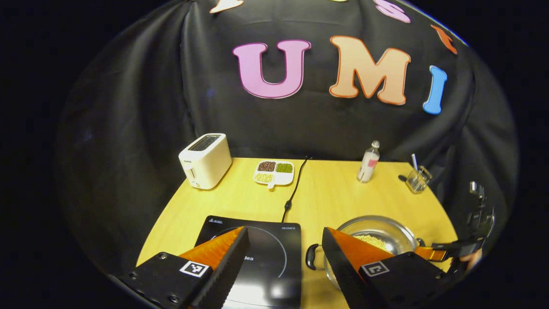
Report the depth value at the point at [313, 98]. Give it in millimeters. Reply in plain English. Relative to the camera, the point at [313, 98] sits at a depth of 558 millimeters.
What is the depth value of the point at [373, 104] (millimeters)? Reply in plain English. The point at [373, 104] appears at a camera distance of 502 millimeters.
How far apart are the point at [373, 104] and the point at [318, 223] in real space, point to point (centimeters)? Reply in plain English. The distance separating the point at [373, 104] and the point at [318, 223] is roughly 53.8 centimeters.
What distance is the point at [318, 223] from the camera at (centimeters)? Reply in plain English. From the viewpoint of this photo, the point at [318, 223] is 40.3 centimeters away.
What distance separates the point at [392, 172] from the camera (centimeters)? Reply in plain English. The range from the camera to the point at [392, 172] is 58.1 centimeters.
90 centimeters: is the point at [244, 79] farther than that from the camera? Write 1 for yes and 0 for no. 0
